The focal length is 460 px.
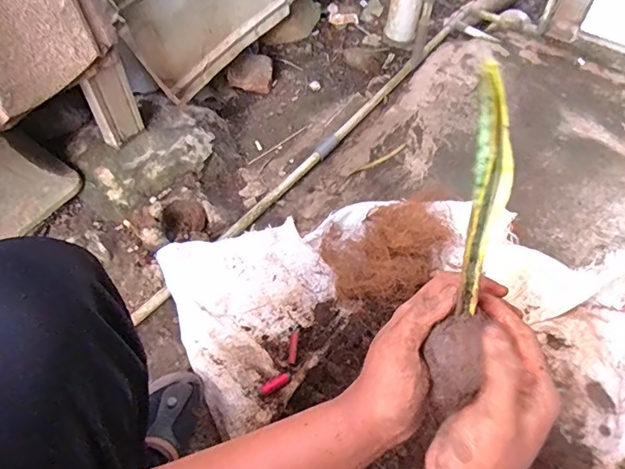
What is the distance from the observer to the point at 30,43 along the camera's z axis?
623 millimetres

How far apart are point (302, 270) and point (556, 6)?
1062 millimetres

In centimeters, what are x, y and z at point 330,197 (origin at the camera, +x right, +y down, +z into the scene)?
(3.9, -8.0, 100.2)

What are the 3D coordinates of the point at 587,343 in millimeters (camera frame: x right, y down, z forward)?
(486, 192, 811)

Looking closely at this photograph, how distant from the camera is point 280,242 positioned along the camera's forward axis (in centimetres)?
89.7

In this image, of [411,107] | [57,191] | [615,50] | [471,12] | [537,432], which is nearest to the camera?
[537,432]

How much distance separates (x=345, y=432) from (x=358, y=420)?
0.042 ft

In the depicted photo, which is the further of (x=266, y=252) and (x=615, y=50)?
(x=615, y=50)

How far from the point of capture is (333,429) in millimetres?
337

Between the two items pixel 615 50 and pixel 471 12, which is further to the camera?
pixel 471 12

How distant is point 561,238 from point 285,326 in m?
0.603

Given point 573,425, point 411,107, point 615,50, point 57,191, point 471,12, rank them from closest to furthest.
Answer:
1. point 573,425
2. point 57,191
3. point 411,107
4. point 615,50
5. point 471,12

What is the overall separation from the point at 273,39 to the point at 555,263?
2.838 ft

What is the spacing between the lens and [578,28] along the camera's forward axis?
1.283 meters

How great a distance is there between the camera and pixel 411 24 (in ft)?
4.070

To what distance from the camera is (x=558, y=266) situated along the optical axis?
863 millimetres

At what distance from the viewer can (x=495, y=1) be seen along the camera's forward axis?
149.1 cm

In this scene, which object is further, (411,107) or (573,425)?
(411,107)

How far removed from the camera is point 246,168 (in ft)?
3.378

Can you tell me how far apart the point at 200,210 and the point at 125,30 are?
0.343m

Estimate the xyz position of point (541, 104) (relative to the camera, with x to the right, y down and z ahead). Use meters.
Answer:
(0.588, -0.334, 1.177)

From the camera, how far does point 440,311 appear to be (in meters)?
0.334

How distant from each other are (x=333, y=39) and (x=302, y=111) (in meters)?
0.307
